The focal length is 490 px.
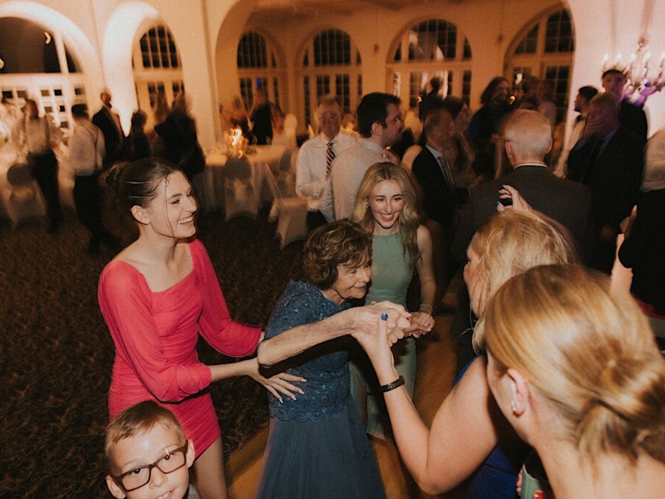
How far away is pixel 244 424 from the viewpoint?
2.93m

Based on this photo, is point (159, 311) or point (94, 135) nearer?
point (159, 311)

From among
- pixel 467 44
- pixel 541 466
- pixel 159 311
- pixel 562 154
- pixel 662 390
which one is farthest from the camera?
pixel 467 44

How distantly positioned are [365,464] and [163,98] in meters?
6.68

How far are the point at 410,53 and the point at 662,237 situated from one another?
11697mm

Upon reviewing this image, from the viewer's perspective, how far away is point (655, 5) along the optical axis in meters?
5.34

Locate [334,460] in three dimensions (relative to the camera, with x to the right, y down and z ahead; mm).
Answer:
(7, 726, 1679)

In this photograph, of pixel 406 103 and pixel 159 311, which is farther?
pixel 406 103

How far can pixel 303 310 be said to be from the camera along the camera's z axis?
1.60 m

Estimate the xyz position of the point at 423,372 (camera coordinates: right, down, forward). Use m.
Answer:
(0.63, 0.85, 3.38)

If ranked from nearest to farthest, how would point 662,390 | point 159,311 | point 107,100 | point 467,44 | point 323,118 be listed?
point 662,390
point 159,311
point 323,118
point 107,100
point 467,44

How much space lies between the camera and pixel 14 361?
3642 mm

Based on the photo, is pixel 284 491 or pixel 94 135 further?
pixel 94 135

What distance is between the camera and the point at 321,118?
3884mm

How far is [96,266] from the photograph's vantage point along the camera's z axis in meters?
5.44

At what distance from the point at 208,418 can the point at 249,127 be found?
6743 mm

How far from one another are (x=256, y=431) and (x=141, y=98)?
36.3 ft

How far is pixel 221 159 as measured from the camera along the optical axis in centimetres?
723

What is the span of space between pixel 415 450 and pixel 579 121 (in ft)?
13.6

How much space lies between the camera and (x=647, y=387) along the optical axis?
71cm

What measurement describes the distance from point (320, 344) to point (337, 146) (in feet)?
8.30

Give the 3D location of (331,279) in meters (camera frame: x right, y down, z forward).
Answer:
(-0.01, 0.10, 1.65)

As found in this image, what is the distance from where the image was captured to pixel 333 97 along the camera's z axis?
3.98 metres
